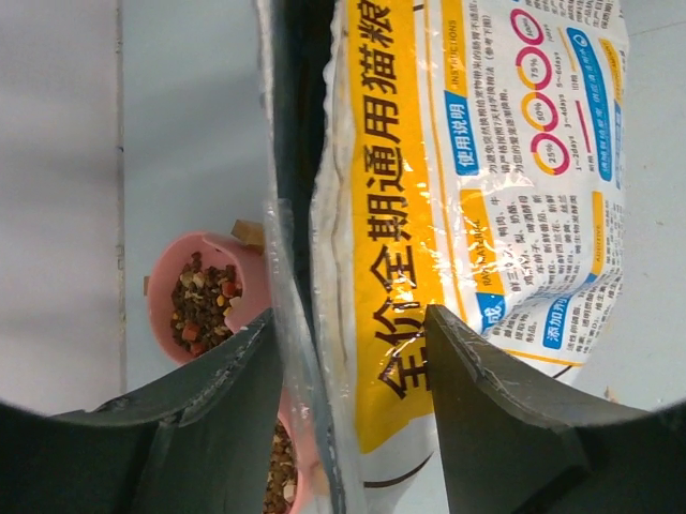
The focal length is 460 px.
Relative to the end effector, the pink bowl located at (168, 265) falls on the left.
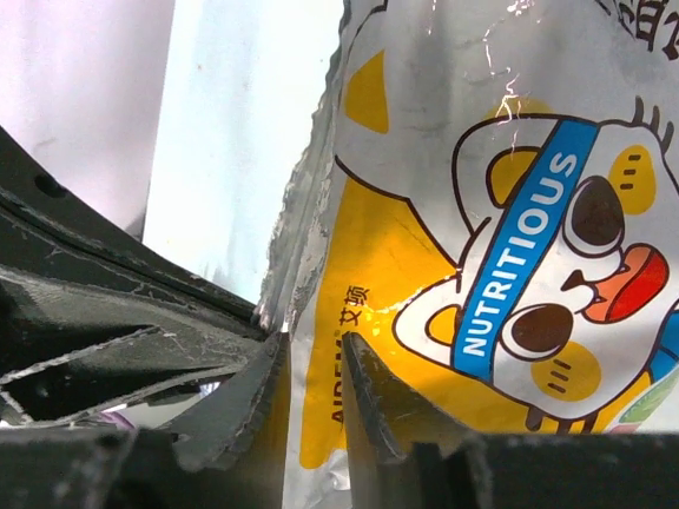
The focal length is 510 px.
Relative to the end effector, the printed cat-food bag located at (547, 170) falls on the right.
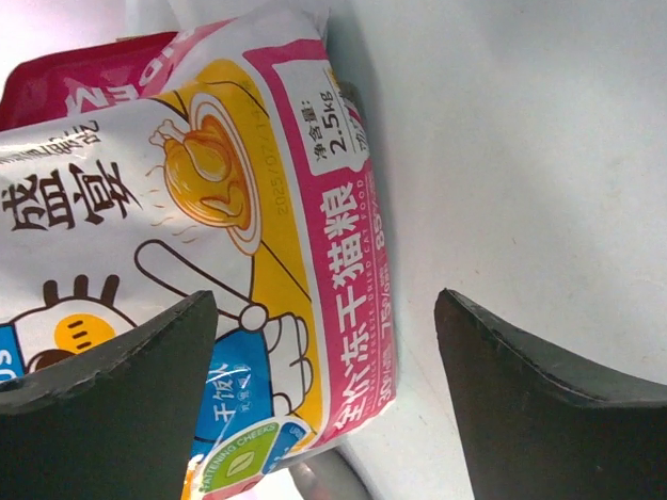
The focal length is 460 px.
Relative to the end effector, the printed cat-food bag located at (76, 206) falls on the left.
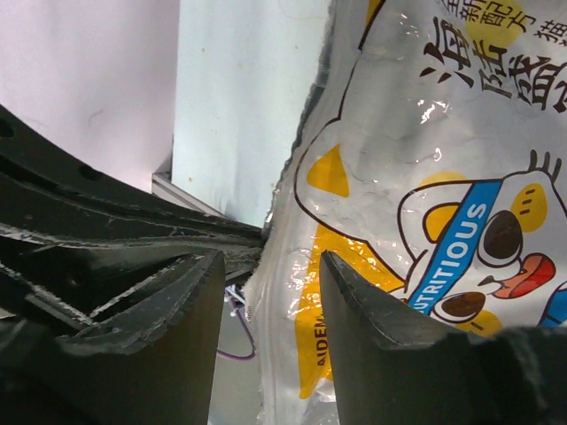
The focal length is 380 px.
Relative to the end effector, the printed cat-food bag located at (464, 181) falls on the right.
